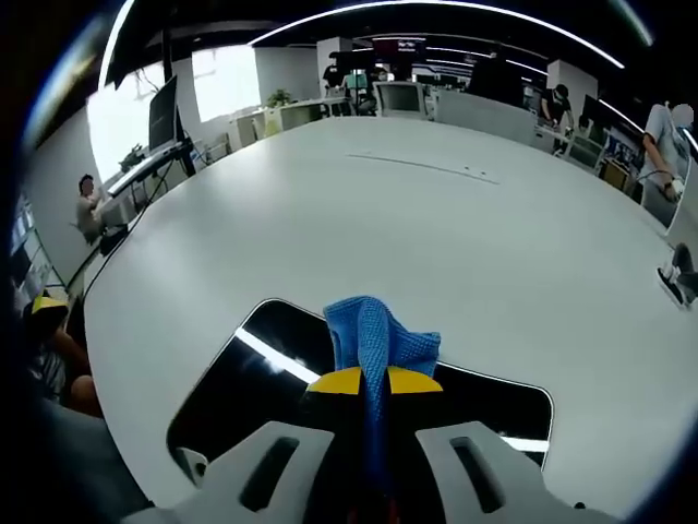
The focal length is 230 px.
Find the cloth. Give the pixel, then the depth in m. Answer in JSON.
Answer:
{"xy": [376, 333], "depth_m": 0.115}

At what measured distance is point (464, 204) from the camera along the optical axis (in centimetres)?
27.3

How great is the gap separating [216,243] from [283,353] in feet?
0.59

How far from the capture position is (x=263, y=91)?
350.9 centimetres

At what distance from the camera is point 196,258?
22.0 cm

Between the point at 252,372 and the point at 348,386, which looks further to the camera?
the point at 252,372

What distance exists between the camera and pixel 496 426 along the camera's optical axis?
9.1 centimetres

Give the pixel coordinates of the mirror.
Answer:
(251, 377)

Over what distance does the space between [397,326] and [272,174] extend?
0.39 m

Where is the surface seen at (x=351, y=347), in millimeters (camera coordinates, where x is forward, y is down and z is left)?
(120, 45, 6)

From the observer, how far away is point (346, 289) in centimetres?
18.0

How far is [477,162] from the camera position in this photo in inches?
16.29

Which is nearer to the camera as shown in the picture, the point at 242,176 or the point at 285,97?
the point at 242,176

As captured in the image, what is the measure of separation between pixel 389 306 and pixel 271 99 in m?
4.45

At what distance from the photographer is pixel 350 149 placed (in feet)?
1.56

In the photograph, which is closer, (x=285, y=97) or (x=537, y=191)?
(x=537, y=191)

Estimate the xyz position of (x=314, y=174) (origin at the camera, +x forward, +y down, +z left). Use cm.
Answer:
(36.6, -15.5, 8.2)

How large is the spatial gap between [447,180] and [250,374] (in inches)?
14.20

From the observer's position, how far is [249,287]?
0.18 m
